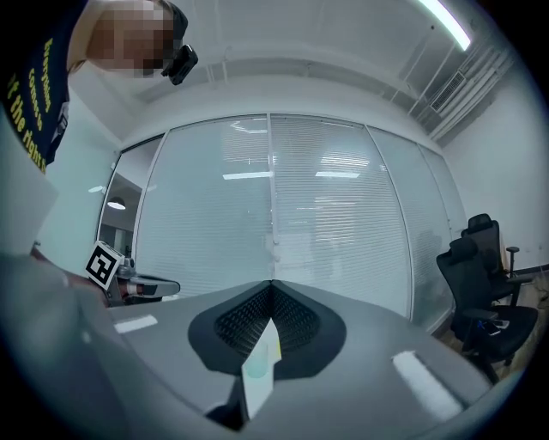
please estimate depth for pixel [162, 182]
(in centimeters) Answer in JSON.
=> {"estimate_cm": 87.5}
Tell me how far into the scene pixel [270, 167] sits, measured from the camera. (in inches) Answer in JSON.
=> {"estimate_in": 35.0}
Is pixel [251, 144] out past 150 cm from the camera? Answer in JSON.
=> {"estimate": false}
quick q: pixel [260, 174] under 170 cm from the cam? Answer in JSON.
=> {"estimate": true}
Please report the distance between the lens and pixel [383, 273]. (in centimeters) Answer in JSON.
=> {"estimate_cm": 71.1}
